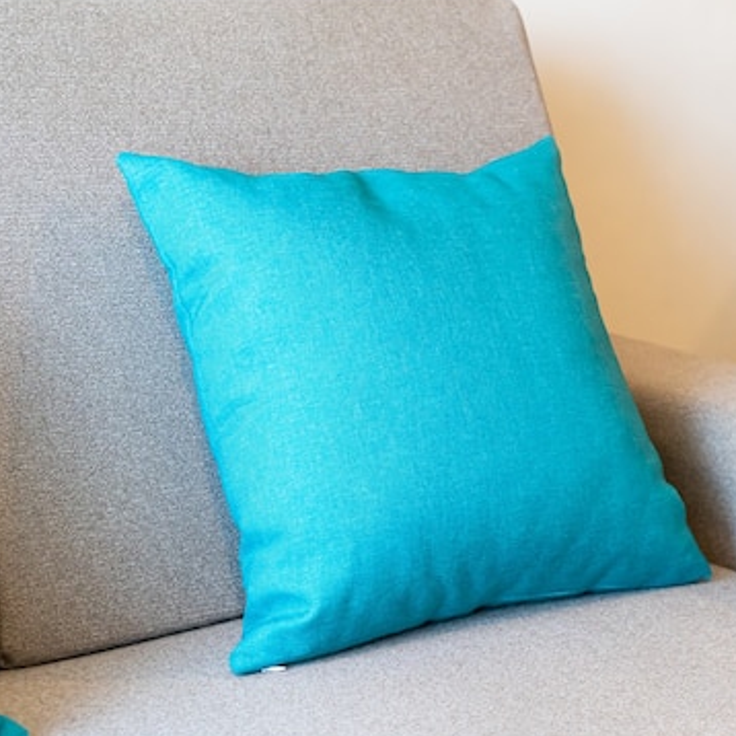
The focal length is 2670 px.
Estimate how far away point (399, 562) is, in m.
2.10
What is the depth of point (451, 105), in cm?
239.8
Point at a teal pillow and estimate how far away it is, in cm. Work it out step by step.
Position in the image: (406, 397)
Opposite edges: (138, 155), (586, 591)
Apparent span = √((586 − 138)² + (591 − 155)²) = 625 px
Actual span ≈ 50.0 cm
Depth = focal length × actual span ÷ apparent span = 2670 × 50.0 ÷ 625 = 213.6 cm
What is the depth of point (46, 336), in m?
2.16
